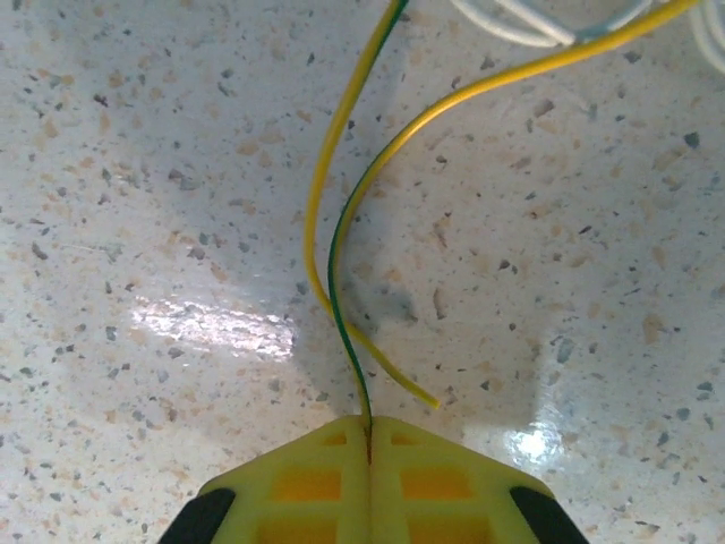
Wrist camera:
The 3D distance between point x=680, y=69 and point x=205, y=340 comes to 10.1 cm.
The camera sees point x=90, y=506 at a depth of 10.9 cm.
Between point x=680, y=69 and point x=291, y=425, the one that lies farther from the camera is point x=291, y=425.
